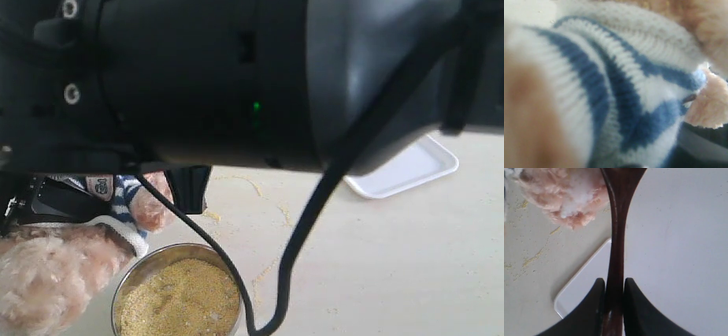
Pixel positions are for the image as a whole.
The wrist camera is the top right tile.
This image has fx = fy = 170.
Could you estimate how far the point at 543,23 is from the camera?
23.5 centimetres
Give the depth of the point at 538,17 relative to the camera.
23.0 centimetres
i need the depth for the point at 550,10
24.3 centimetres
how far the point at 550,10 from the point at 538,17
2.2 centimetres
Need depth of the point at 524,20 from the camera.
21.5 centimetres
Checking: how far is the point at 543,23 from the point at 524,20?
2.5 centimetres
